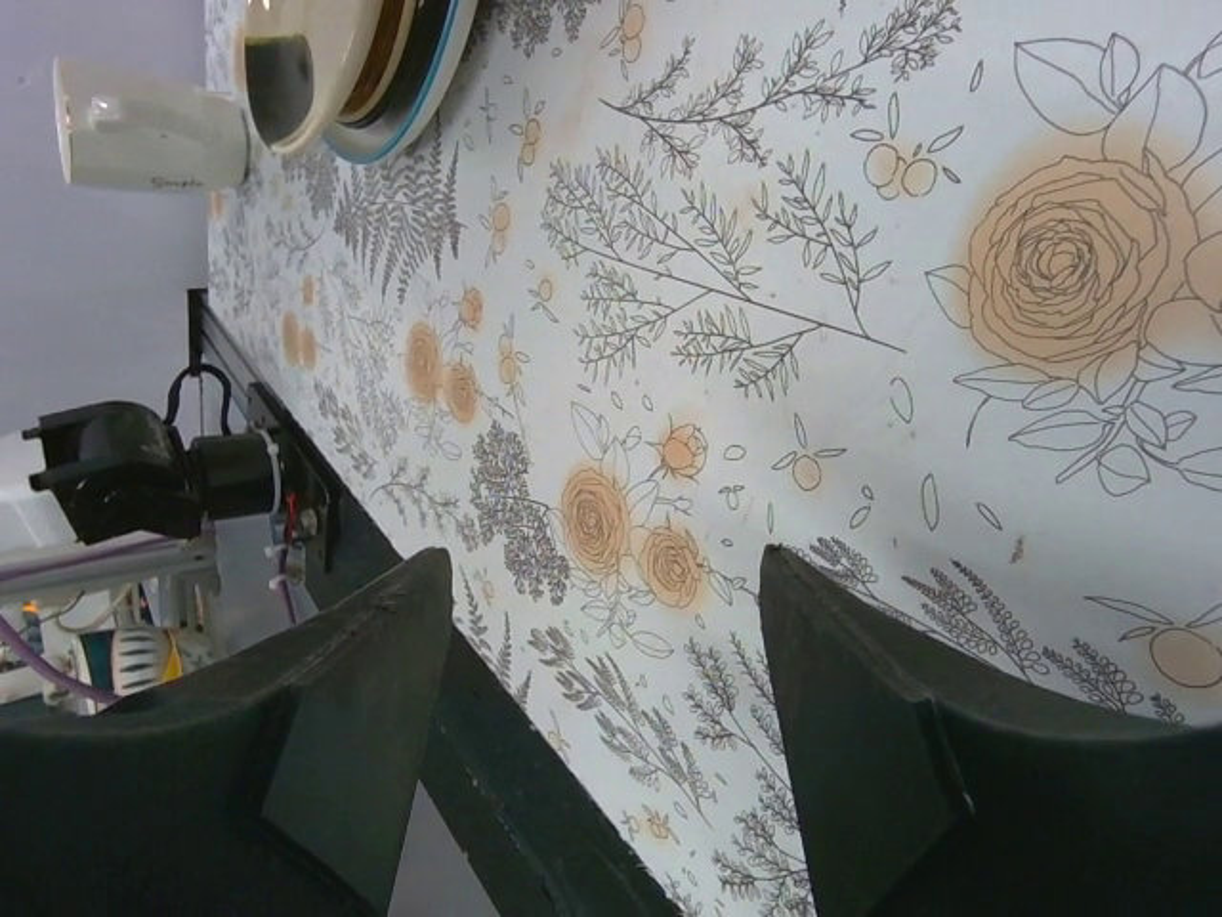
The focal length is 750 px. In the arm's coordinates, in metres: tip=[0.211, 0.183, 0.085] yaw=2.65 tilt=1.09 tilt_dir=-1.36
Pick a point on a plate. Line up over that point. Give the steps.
Plate: at (440, 33)
Spot straight below the gripper: (828, 517)
Gap right in the image ≈ -0.163 m
Gap up in the image ≈ 0.165 m
Image right, in the arm's axes = (cos(yaw), sin(yaw)) = (cos(2.65), sin(2.65)) = (-0.882, 0.472)
Image up, in the arm's axes = (-sin(yaw), cos(yaw)) = (-0.472, -0.882)
Move = gap right × image right + gap up × image up = -0.163 × (-0.882, 0.472) + 0.165 × (-0.472, -0.882) = (0.066, -0.222) m
New position = tip + move = (0.211, 0.183) + (0.066, -0.222) = (0.277, -0.039) m
Length of the move = √(0.066² + (-0.222)²) = 0.232 m
Lined up already (within 0.02 m)? 0.232 ≥ 0.02, so no
